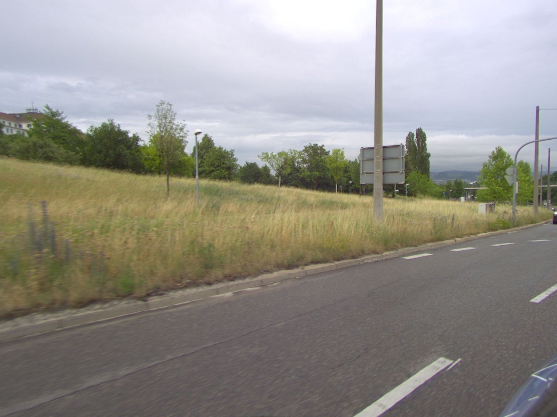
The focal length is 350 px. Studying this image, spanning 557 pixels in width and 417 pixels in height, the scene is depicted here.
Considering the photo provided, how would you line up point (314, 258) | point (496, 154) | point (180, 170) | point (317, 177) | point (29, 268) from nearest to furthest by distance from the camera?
point (29, 268) → point (314, 258) → point (496, 154) → point (180, 170) → point (317, 177)

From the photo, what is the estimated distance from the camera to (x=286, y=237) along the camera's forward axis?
952 centimetres

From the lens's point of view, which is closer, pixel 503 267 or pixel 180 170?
pixel 503 267

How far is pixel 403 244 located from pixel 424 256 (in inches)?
49.7

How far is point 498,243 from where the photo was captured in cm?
1394

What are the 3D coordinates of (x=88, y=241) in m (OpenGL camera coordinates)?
(-3.50, -0.59, -6.25)

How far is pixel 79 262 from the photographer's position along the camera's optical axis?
510 centimetres

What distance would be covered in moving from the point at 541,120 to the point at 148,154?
53.7 meters

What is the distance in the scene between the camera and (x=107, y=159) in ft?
165

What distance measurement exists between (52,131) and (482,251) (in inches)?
2209

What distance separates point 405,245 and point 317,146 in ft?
225

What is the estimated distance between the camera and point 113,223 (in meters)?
7.65

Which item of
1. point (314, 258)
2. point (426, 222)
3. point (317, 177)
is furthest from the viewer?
point (317, 177)

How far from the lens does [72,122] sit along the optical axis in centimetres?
5267

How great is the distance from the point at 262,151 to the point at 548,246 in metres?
20.6

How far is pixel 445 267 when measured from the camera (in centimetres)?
834

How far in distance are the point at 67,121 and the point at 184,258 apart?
54990 mm

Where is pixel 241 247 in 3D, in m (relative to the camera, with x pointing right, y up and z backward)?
(-0.84, -0.83, -7.70)

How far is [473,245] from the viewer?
42.8 feet

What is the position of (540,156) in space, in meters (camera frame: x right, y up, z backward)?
(25.87, 4.93, -35.12)

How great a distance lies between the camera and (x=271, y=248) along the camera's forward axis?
7.61 meters

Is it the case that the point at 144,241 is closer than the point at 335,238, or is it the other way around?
the point at 144,241

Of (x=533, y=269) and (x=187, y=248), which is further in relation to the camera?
(x=533, y=269)
